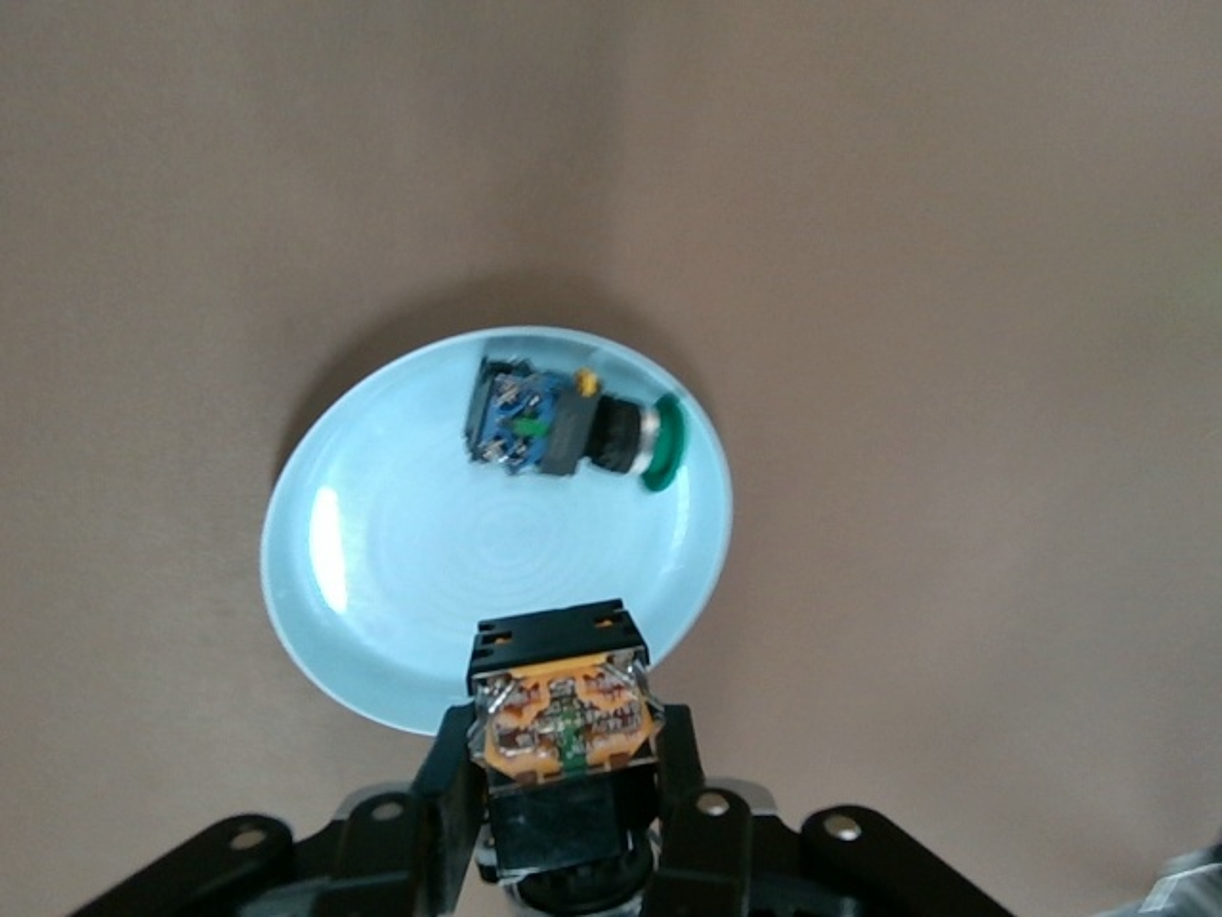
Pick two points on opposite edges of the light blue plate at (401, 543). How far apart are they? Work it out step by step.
Physical size ≈ 18.1 cm
Opposite edges: (265, 592), (718, 447)
Size in pixels = √((718 - 265)² + (592 - 447)²) = 476 px
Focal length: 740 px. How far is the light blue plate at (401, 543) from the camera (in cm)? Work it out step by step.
Distance = focal length × physical size / size in pixels = 740 × 18.1 / 476 = 28.1 cm
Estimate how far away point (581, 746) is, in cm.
14.3
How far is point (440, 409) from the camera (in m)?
0.276
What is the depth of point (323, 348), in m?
0.257
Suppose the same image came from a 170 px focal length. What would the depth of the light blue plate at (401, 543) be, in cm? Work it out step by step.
Distance = focal length × physical size / size in pixels = 170 × 18.1 / 476 = 6.5 cm
